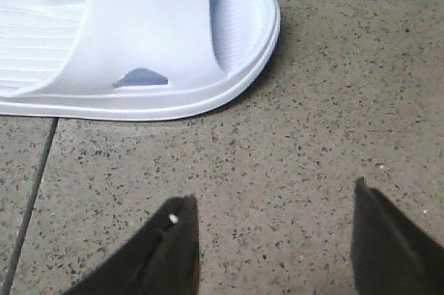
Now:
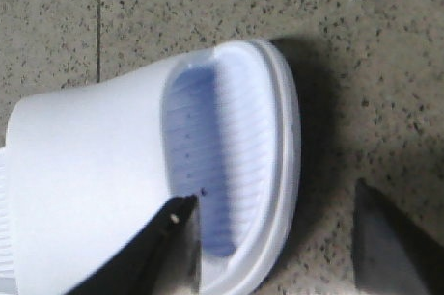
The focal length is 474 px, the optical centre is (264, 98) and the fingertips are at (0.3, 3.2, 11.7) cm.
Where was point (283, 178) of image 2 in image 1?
[261, 60]
